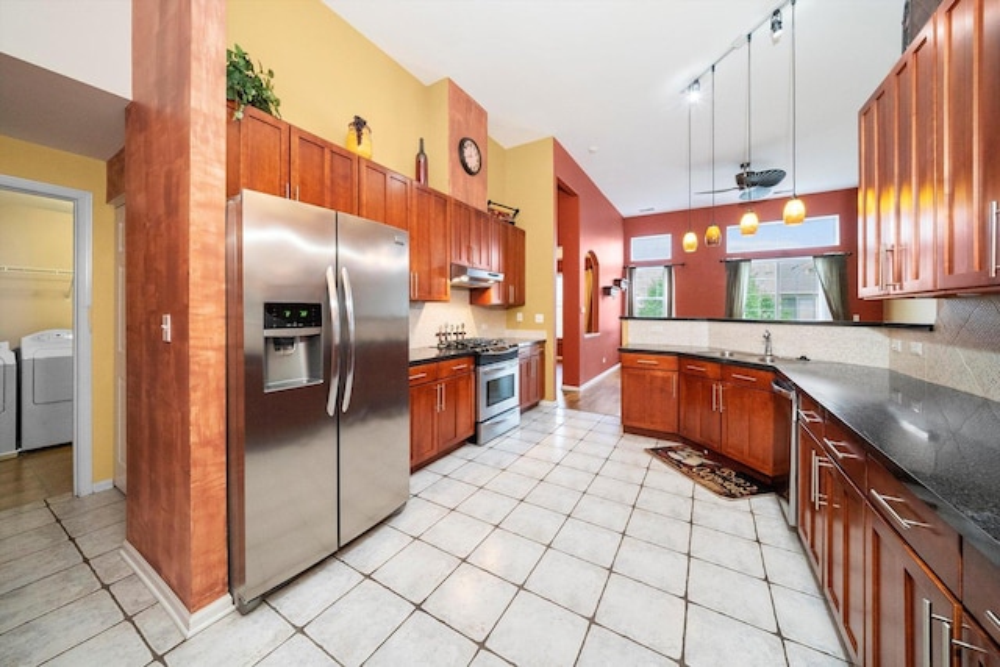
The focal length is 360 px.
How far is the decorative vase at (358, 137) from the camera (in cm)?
293.4
